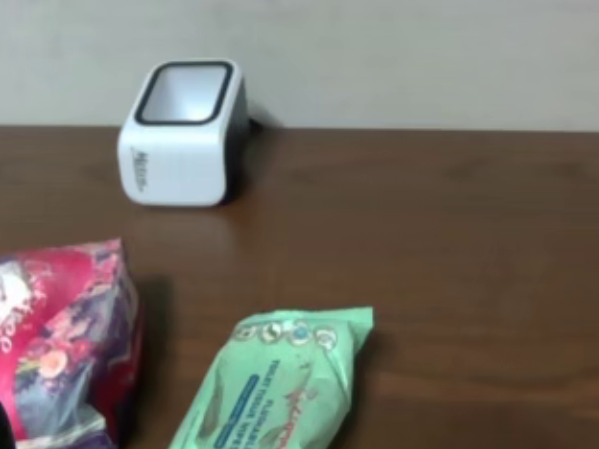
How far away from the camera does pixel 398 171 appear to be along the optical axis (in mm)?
528

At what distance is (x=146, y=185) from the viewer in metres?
0.496

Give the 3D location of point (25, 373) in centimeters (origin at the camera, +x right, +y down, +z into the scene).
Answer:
(-11.9, 6.5, 27.3)

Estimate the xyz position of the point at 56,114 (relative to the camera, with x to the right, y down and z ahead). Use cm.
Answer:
(-26.2, -12.0, 67.7)

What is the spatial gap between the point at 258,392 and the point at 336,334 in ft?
0.170

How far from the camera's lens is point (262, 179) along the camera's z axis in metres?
0.537

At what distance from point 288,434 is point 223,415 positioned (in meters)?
0.031

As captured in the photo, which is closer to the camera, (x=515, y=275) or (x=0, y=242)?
(x=515, y=275)

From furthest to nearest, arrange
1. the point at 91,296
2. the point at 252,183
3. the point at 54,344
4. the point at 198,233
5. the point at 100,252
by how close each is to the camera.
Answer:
the point at 252,183 > the point at 198,233 > the point at 100,252 > the point at 91,296 > the point at 54,344

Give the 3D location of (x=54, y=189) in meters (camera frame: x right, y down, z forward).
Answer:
(-0.216, -0.031, 0.553)

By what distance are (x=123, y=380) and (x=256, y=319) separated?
7.3 cm

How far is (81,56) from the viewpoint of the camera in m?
0.632

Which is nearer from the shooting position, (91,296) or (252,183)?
(91,296)

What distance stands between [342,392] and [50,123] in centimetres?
52.8

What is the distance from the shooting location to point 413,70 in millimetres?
568

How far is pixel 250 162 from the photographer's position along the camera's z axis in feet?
1.865

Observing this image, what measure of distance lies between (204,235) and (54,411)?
216mm

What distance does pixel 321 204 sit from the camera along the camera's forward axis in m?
0.493

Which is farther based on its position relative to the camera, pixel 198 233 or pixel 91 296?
pixel 198 233

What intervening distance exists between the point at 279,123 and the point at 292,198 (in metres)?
0.149

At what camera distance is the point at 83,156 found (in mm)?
605

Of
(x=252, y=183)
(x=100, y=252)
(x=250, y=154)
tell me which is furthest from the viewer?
(x=250, y=154)

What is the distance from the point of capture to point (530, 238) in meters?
0.429
